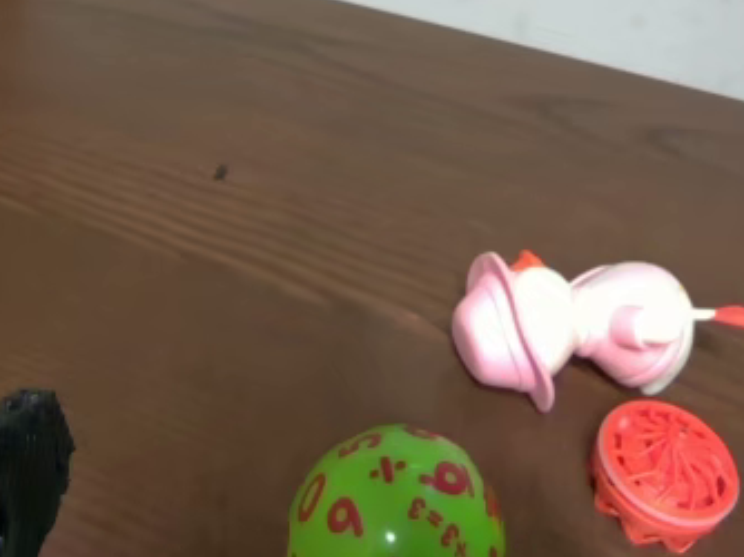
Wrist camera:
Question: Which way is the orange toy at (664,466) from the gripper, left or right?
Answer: Looks like right.

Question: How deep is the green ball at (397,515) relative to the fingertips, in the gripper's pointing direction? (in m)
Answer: 0.062 m more.

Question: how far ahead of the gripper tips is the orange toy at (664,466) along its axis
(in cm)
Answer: 12.0 cm ahead.

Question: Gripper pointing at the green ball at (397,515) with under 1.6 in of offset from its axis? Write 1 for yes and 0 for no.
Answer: 0

